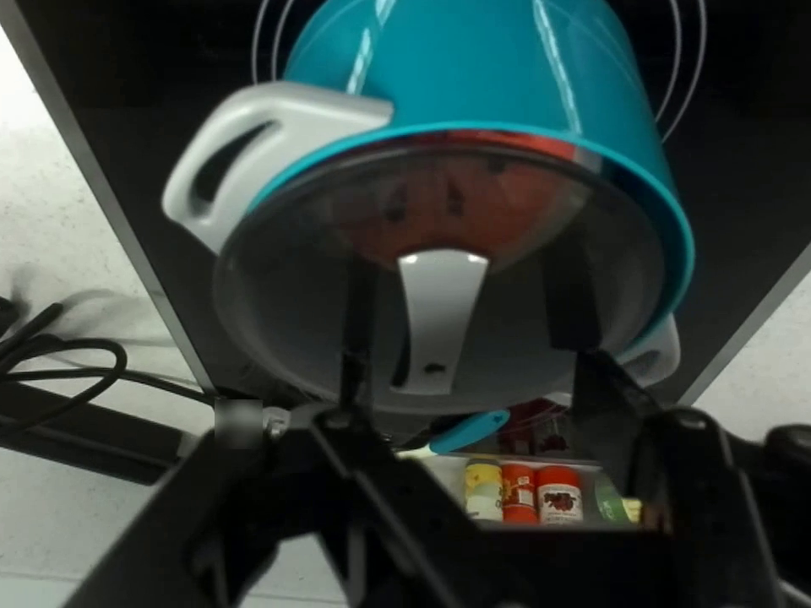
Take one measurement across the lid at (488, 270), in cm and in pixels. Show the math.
Actual size ≈ 10.7 cm
Endpoints: (214, 291), (661, 257)
Size in the image = sqrt((661 - 214)^2 + (291 - 257)^2) = 448 px
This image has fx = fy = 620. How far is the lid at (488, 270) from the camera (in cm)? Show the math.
Distance = focal length * actual size / size in the image = 620 * 10.7 / 448 = 14.8 cm
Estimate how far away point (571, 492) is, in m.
0.46
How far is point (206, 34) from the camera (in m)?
0.20
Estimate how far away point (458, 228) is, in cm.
13.5
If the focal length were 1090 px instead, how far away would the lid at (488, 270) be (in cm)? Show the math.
Distance = focal length * actual size / size in the image = 1090 * 10.7 / 448 = 26.0 cm
